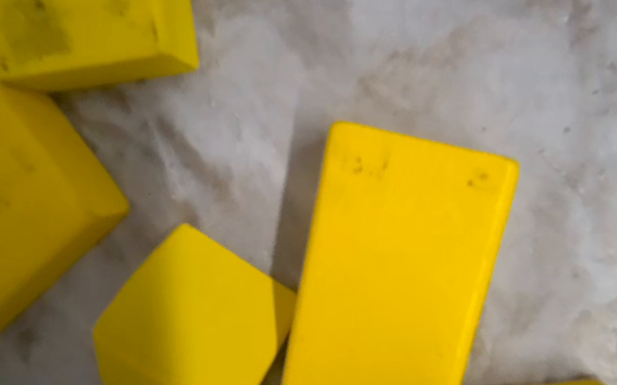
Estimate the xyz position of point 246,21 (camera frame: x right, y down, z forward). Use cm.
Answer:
(-1.1, -2.6, 10.0)

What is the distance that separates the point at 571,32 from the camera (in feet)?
0.306

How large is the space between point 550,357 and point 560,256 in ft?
0.058

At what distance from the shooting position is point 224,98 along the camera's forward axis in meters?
0.101

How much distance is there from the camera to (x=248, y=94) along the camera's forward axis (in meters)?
0.101

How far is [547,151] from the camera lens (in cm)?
9.4

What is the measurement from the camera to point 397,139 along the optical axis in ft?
0.274

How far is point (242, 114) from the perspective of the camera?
0.332 feet

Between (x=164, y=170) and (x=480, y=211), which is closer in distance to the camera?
(x=480, y=211)

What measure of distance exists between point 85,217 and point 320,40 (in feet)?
0.159

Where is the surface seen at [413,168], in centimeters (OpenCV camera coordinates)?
(1.6, -0.3, 8.3)

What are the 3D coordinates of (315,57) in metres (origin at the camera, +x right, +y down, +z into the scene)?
(0.001, -0.020, 0.099)

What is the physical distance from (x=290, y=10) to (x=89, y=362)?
7.5cm

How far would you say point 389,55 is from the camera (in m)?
0.097

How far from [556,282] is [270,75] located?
0.061m

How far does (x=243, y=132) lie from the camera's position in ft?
0.332

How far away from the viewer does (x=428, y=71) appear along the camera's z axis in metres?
0.097

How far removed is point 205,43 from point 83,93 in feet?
0.081
